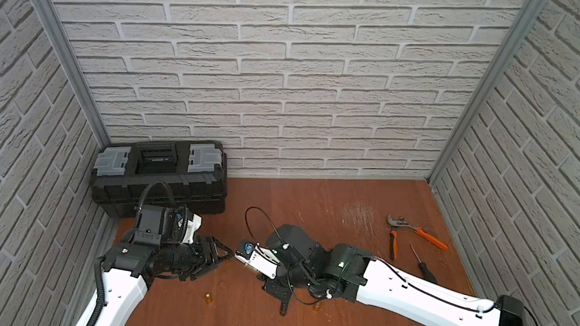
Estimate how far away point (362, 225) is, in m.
1.099
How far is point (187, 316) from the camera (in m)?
0.899
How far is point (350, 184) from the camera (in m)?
1.226
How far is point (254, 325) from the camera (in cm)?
88.3
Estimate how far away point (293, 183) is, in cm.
123.4
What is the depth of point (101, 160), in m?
1.028
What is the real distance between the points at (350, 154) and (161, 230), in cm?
81.8
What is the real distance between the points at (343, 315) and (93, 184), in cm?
82.1
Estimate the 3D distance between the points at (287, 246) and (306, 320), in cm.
43.6
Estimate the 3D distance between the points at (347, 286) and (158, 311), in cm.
60.1
